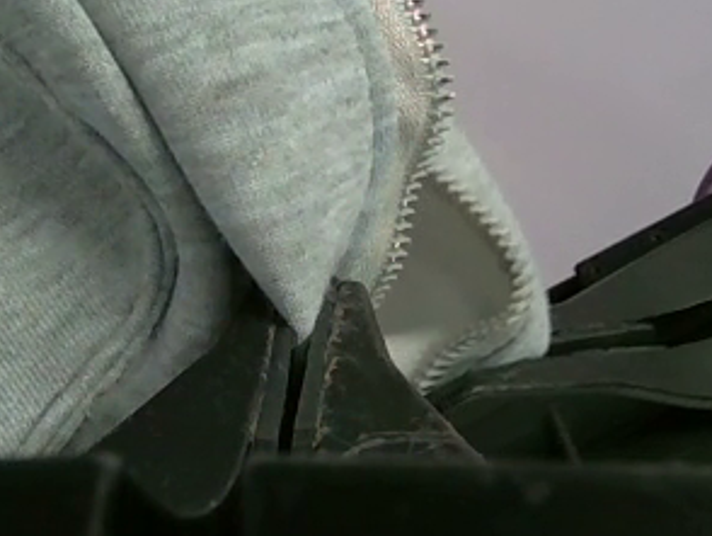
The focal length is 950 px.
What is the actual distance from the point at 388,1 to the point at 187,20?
29 millimetres

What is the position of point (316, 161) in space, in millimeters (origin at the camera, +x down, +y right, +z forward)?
(-14, -5, 125)

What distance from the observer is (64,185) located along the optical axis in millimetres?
137

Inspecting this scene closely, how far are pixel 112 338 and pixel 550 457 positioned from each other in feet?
0.342

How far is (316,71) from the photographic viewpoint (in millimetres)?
127

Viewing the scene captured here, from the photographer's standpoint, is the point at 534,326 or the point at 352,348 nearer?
the point at 352,348

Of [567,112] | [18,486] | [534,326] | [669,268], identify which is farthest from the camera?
[567,112]

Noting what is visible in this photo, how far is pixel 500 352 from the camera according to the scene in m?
0.180

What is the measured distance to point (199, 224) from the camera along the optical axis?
0.128 metres

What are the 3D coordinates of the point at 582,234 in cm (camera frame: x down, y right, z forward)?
(-2.4, 15.6, 65.9)

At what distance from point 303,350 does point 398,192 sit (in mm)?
33

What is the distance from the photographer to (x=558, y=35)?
0.626 meters

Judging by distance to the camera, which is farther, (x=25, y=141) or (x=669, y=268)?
(x=669, y=268)

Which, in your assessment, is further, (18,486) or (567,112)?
(567,112)

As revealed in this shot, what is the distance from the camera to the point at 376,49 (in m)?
0.130

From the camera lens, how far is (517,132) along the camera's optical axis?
65.9 cm

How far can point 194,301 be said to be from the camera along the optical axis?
0.432 ft

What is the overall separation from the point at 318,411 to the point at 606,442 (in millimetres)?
130

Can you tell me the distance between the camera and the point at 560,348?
0.655 feet

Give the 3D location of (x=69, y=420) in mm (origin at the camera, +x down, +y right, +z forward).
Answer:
(21, -40, 134)

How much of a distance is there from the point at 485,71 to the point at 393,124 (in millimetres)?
543

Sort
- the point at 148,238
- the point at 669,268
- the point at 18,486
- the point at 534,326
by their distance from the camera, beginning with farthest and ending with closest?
the point at 669,268
the point at 534,326
the point at 148,238
the point at 18,486
